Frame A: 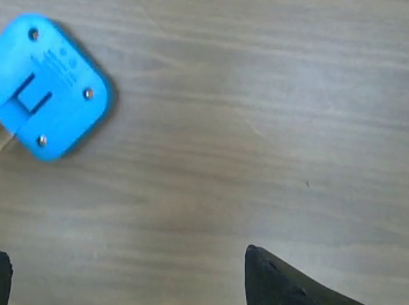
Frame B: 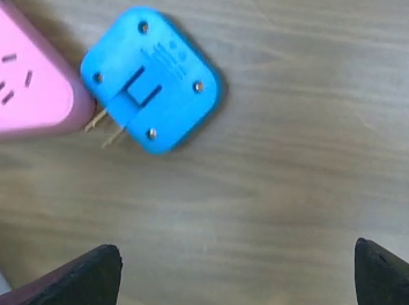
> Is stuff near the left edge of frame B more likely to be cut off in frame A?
yes
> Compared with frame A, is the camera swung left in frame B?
yes
